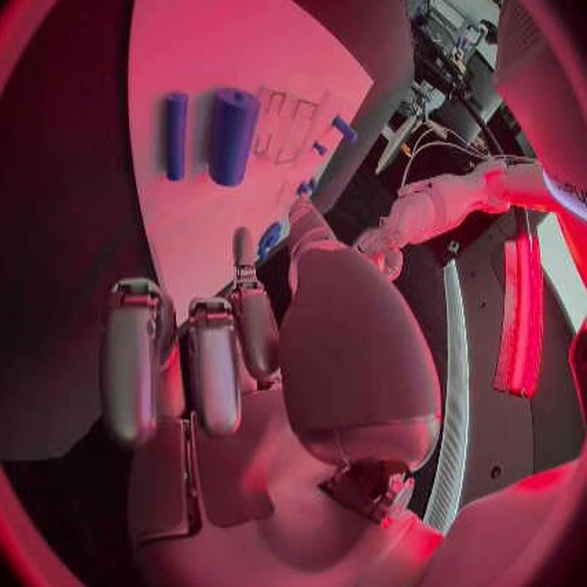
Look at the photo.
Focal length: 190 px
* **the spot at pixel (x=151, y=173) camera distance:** 10 cm
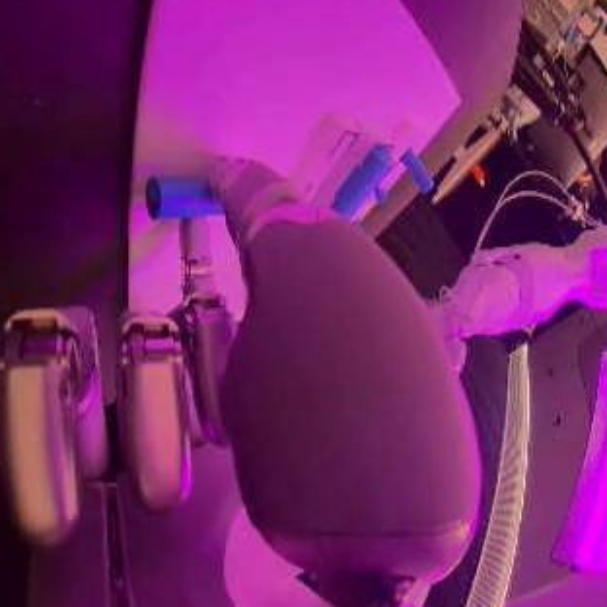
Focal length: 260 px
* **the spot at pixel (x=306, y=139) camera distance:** 15 cm
